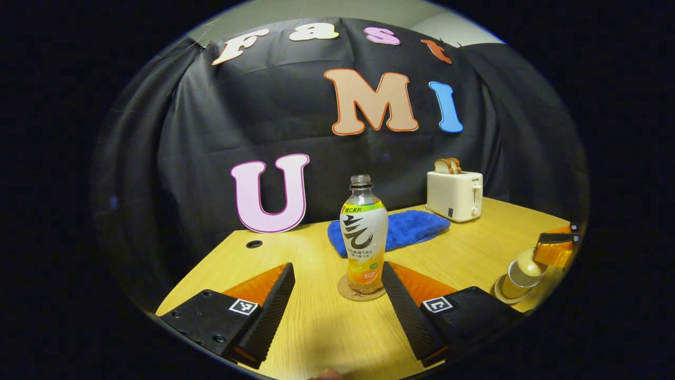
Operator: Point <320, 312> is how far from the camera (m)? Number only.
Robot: 0.178
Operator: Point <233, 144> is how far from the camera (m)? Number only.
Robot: 0.471
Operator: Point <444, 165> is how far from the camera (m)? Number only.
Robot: 0.464
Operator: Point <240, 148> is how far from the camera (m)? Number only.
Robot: 0.480
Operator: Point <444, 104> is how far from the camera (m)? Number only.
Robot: 0.534
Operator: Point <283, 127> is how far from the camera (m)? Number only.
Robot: 0.490
